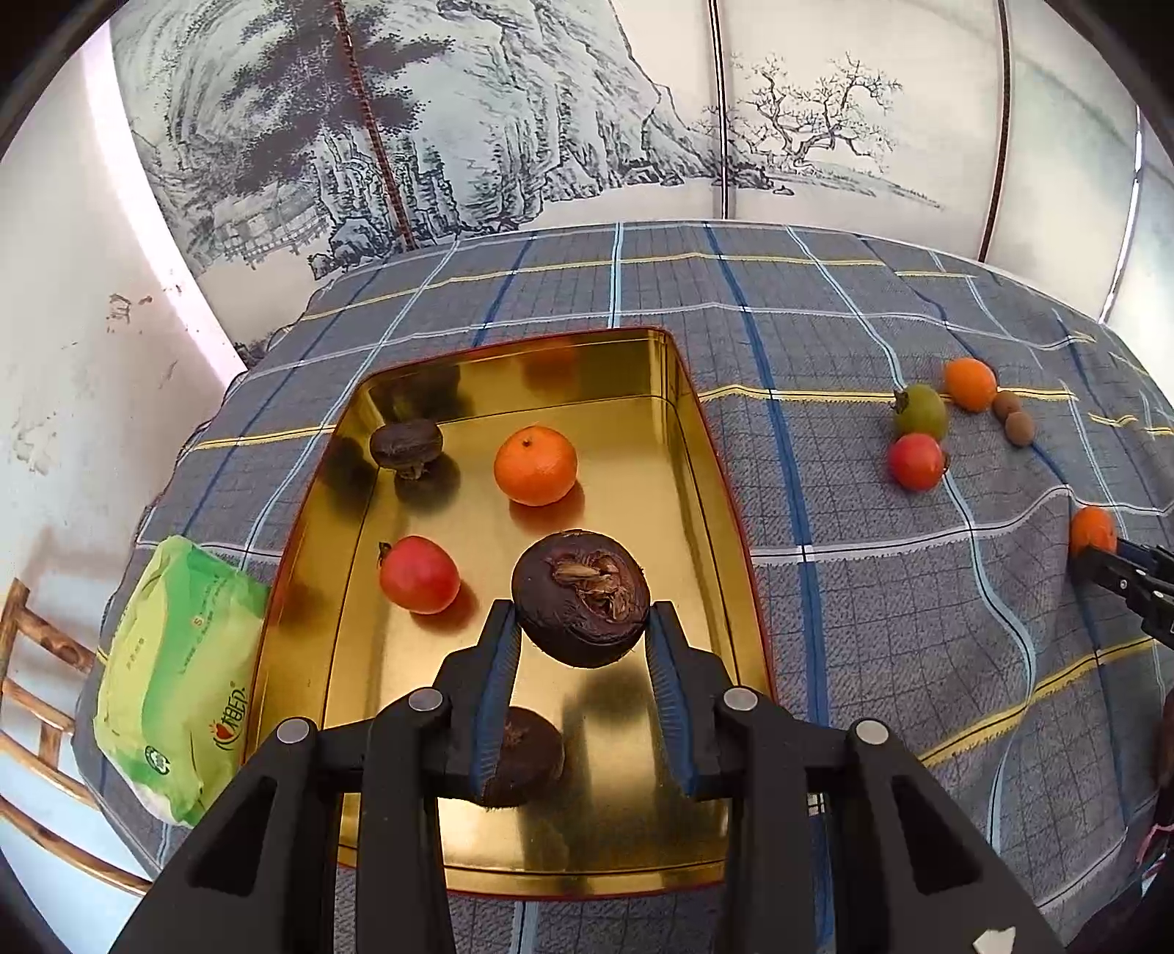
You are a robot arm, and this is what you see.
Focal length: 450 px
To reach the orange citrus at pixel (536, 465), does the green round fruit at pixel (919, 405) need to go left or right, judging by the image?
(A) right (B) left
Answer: B
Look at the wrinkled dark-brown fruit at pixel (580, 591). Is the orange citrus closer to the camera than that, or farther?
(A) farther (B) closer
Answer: A
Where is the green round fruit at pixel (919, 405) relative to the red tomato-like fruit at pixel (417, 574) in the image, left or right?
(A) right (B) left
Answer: A
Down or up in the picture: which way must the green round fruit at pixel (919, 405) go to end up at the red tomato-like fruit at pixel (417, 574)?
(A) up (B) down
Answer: B
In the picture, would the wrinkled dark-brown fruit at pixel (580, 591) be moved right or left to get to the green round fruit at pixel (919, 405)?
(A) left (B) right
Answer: B
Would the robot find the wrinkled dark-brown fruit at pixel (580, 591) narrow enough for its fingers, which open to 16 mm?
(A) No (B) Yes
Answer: A
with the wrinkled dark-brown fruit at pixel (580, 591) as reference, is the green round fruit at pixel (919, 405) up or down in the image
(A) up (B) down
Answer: A
